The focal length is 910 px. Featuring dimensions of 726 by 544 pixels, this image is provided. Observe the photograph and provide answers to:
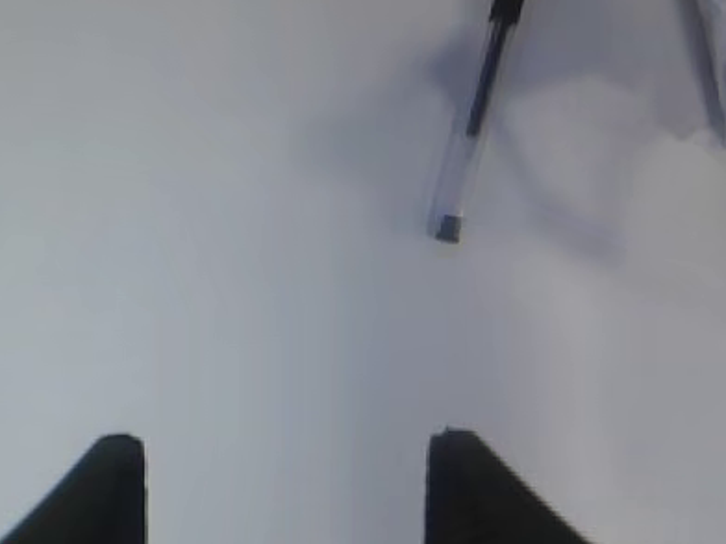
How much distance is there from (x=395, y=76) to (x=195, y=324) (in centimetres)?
11.6

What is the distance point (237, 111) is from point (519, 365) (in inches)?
5.36

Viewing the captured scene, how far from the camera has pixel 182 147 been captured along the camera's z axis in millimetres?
318

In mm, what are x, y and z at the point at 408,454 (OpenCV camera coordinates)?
(16, 65, 327)

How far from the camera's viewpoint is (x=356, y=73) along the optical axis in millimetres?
332

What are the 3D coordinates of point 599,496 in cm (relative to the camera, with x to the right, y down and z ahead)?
(8.4, 8.0, 33.9)

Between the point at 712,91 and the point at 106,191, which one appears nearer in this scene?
the point at 106,191

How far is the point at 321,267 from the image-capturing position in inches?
12.81

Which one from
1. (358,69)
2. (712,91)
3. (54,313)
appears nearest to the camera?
(54,313)

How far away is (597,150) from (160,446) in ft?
0.627

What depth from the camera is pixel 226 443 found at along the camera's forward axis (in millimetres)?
316

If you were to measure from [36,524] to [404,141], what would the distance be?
0.258 m

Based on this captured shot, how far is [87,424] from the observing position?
0.307 metres

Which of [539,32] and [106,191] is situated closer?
[106,191]

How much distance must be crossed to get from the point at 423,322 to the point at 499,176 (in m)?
0.061

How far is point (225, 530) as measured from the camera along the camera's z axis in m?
0.314

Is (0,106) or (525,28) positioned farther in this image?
(525,28)

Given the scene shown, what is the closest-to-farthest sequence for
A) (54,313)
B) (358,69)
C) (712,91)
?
(54,313) → (358,69) → (712,91)

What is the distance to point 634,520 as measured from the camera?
341mm

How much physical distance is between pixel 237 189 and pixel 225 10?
0.065 metres

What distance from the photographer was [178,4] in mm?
321

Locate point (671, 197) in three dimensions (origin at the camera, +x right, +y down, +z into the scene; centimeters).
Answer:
(11.3, -2.8, 35.1)

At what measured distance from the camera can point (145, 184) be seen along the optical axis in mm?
315
